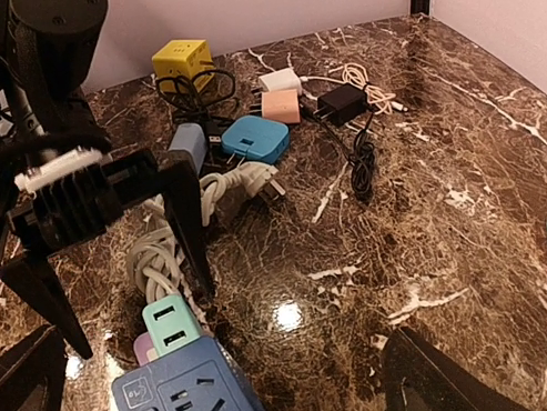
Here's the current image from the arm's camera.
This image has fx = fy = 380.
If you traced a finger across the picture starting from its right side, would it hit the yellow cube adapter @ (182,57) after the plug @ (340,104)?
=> yes
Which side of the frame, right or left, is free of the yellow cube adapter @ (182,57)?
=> right
